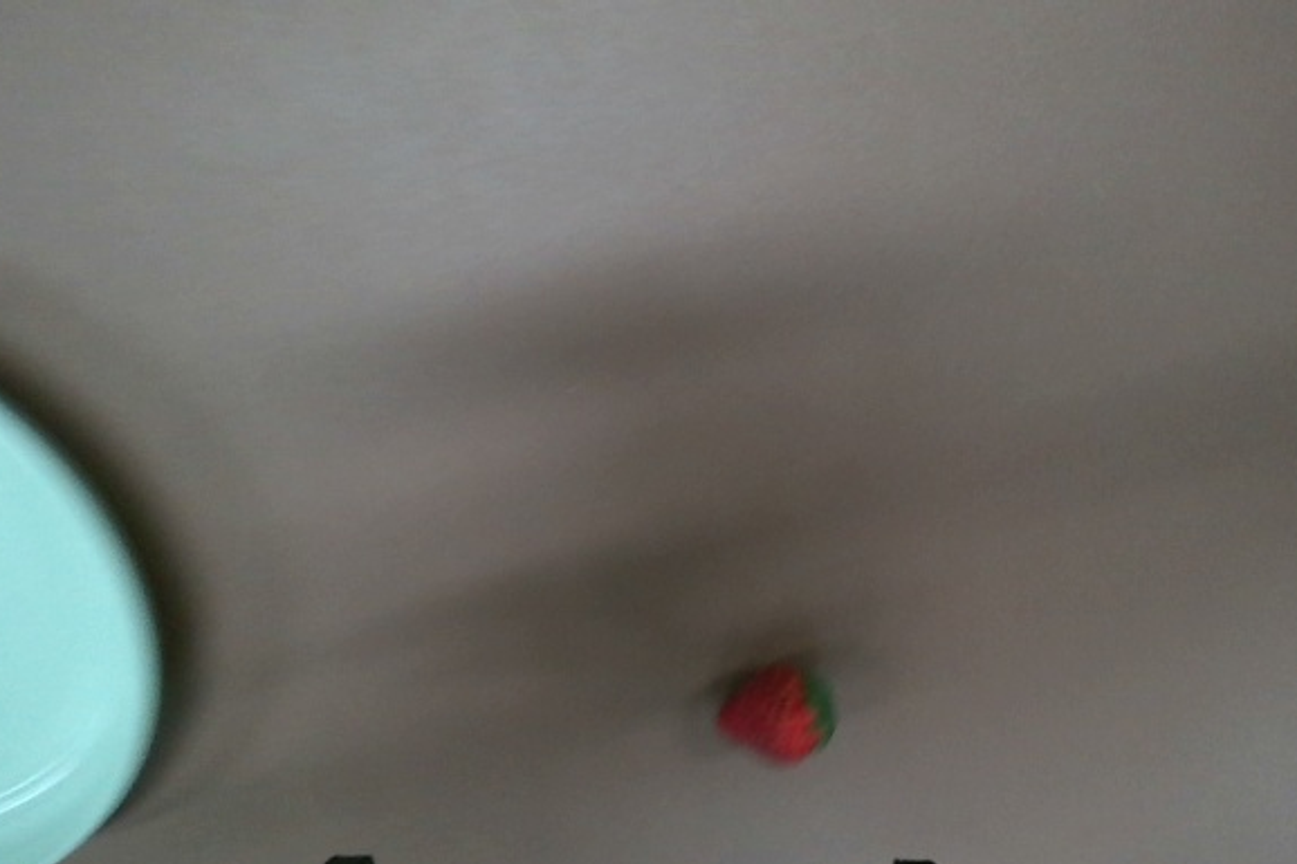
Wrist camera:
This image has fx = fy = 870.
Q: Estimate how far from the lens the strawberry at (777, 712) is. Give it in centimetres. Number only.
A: 28
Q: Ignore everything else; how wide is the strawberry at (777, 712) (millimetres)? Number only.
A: 39
